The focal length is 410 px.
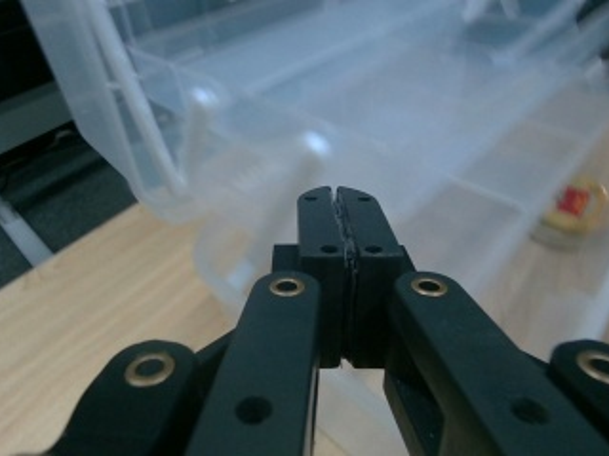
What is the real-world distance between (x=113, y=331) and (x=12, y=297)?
0.11 m

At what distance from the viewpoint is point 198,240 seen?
1.207ft

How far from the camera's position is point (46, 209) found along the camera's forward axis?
1.53 m

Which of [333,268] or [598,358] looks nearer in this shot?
[598,358]

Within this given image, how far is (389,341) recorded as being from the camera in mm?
84

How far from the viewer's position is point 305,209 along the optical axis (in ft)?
0.36

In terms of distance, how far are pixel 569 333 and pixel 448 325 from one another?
0.888 ft

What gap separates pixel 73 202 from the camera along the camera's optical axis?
156.0cm

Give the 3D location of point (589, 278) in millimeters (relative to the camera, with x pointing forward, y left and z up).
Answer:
(310, -215, -38)

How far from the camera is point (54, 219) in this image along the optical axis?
1.49 metres

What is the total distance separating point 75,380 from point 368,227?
0.910 feet

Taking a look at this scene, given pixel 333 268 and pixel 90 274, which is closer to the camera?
pixel 333 268

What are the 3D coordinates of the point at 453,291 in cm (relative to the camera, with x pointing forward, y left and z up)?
(7.6, -2.7, -1.2)

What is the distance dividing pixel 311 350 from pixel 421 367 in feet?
0.06

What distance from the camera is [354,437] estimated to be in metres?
0.24

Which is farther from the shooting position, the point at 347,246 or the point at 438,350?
the point at 347,246

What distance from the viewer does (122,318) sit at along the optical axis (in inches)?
12.63

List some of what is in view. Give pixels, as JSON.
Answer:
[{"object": "clear box", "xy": [434, 105]}]
